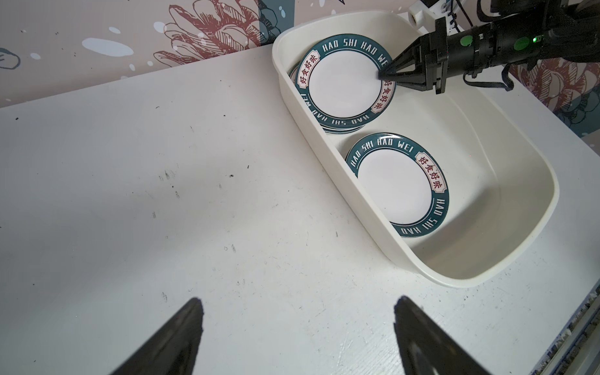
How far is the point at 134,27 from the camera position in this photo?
36.0cm

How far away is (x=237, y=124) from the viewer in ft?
1.305

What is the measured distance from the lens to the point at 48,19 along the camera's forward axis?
0.996ft

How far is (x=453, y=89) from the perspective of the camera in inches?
16.49

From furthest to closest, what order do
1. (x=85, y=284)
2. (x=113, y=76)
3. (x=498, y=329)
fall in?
(x=113, y=76), (x=498, y=329), (x=85, y=284)

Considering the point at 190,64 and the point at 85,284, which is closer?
the point at 85,284

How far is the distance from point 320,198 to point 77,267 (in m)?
0.340

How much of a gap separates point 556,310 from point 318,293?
39.2cm

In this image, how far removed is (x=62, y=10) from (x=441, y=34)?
1.783 feet

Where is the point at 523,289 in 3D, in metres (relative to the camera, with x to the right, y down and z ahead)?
(0.365, 0.155, 0.366)

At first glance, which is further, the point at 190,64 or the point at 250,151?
the point at 190,64

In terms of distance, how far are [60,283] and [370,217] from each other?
0.399 meters

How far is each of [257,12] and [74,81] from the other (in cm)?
35.4

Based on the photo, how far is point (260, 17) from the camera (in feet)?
1.484

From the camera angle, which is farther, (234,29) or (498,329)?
(234,29)

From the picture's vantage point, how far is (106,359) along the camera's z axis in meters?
0.252

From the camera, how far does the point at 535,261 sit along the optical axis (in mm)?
387

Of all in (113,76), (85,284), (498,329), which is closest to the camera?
(85,284)

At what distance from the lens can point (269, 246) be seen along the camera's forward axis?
327 mm

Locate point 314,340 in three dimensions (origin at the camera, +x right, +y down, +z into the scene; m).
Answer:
(0.018, 0.187, 0.291)

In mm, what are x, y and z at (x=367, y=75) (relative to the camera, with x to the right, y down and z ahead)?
(124, -196, 404)

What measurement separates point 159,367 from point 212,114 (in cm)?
39.3

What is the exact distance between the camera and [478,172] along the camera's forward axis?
0.424 meters
